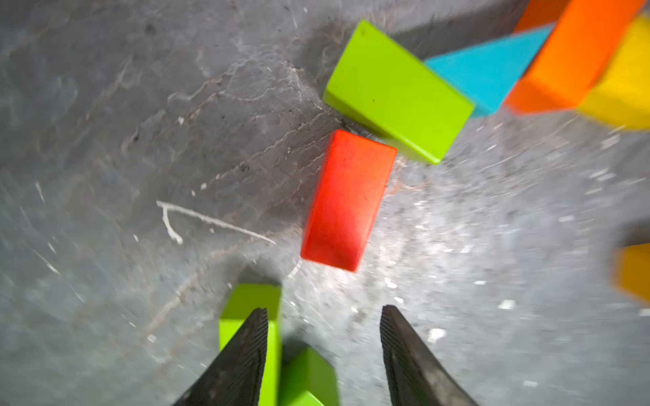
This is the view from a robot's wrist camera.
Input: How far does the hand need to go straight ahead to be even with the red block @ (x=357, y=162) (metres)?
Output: 0.032 m along the approach axis.
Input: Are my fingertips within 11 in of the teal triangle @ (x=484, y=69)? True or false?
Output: True.
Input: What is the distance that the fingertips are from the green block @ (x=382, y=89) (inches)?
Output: That's about 3.7 in.
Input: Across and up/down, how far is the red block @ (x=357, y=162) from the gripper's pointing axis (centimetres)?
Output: Aligning the claw with the red block @ (x=357, y=162) in the gripper's frame takes 1.4 cm right and 5.5 cm up.
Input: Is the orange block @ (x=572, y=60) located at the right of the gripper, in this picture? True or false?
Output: True.
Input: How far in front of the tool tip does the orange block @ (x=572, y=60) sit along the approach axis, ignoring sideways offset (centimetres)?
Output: 4.6 cm in the pointing direction.
